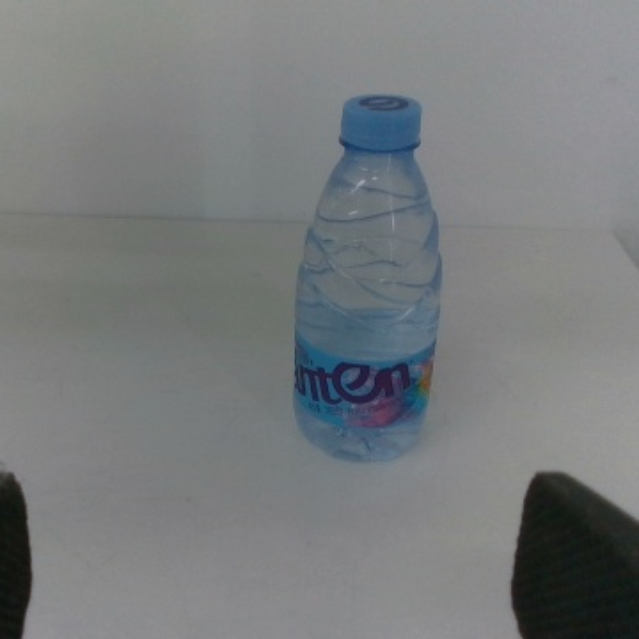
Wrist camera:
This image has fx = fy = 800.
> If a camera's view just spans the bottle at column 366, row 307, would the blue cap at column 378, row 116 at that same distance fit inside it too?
Yes
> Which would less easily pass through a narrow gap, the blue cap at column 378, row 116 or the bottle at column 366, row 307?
The bottle
